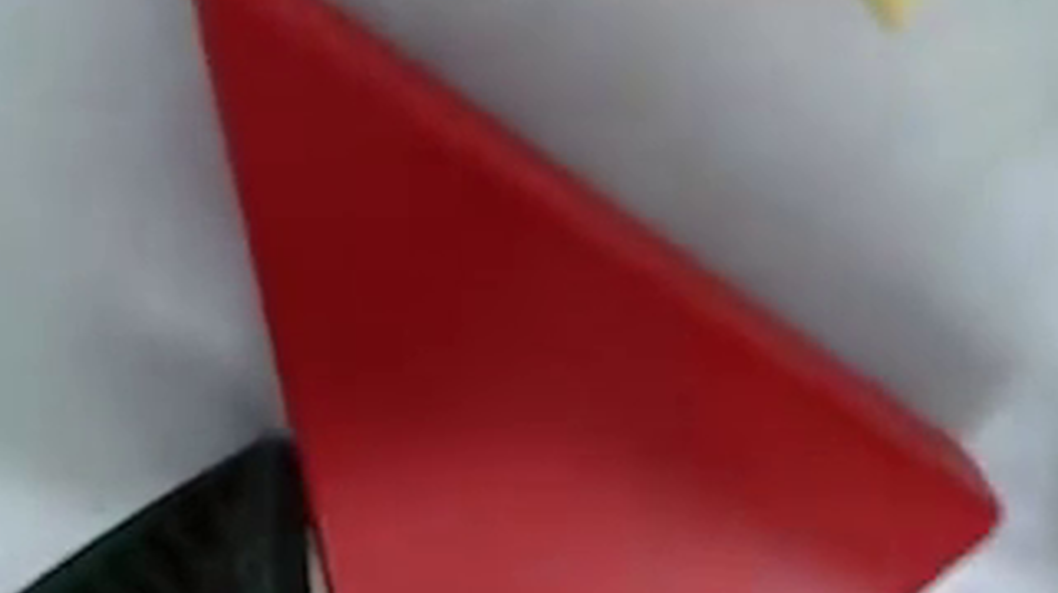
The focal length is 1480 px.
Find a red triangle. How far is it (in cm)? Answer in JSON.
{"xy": [568, 499], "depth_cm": 12.4}
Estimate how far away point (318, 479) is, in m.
0.125
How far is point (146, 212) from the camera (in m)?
0.126
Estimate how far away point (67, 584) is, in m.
0.108
